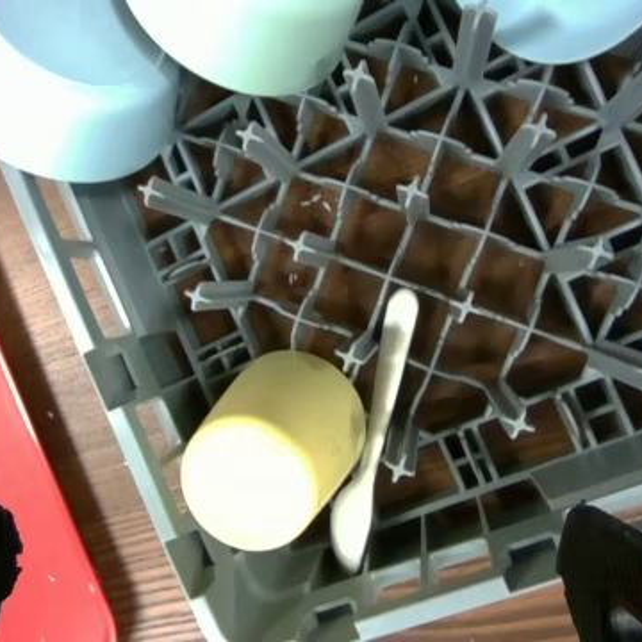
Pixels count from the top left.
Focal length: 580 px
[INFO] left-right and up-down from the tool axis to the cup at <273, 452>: left by 0.5 cm, down by 6.7 cm
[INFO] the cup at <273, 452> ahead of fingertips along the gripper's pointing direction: 10.9 cm
